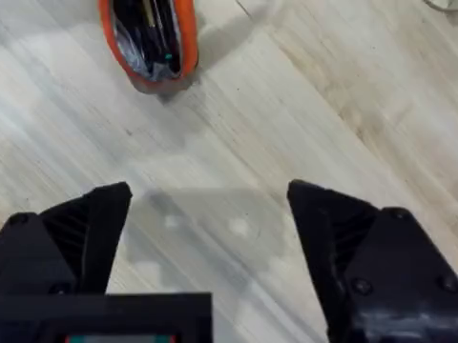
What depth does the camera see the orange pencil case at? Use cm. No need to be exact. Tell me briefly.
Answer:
About 38 centimetres.
